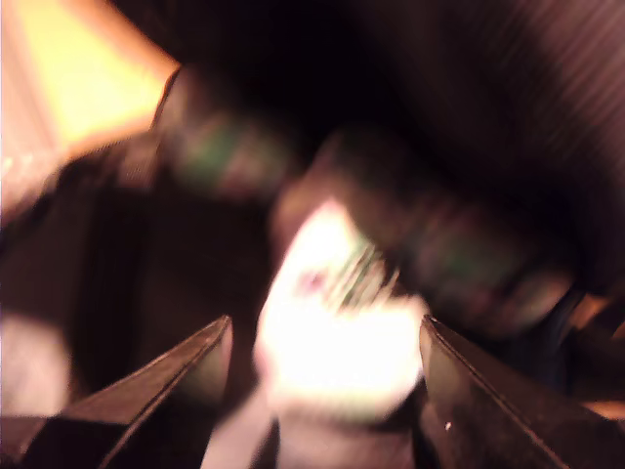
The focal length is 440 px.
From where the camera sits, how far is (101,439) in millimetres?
67

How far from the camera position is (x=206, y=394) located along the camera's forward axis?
109mm

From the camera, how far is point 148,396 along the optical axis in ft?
0.28

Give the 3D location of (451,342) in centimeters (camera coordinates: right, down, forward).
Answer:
(3.3, 2.6, 11.1)

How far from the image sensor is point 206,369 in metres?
0.11

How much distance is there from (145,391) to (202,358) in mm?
19

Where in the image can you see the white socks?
[337, 342]

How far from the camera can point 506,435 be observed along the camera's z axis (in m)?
0.08

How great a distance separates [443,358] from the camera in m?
0.11

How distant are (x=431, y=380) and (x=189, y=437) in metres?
0.06

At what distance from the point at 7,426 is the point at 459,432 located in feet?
0.30

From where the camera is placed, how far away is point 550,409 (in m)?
0.08

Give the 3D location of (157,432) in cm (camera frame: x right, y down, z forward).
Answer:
(-3.1, 3.7, 8.5)

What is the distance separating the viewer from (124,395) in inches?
3.35

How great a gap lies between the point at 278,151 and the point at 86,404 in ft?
0.60
